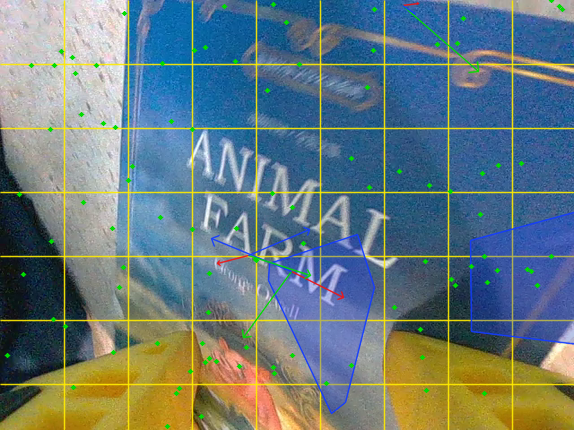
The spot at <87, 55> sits 6.3 inches from the camera.
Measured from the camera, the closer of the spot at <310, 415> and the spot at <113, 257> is the spot at <310, 415>.
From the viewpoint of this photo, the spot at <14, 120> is 9.0 inches away.
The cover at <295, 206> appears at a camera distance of 4.1 inches.
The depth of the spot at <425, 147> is 3.2 inches.
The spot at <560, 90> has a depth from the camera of 2.6 inches.
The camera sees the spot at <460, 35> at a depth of 2.9 inches.
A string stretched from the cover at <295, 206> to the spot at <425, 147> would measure 1.5 inches.
